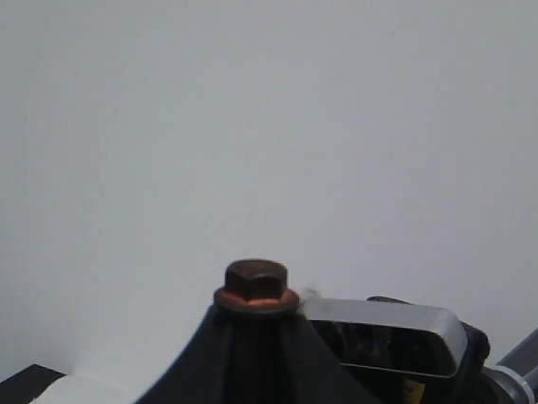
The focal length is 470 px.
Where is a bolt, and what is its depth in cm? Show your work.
Location: (252, 278)
Edge pixels: (225, 280), (287, 280)
Size in the image = 287 - 225 = 62 px
Actual size ≈ 1.4 cm
Depth = focal length · actual size / size in the image = 470 · 1.4 / 62 = 10.6 cm
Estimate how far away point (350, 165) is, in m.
0.587
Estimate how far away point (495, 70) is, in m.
0.517
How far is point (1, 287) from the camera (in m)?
0.800
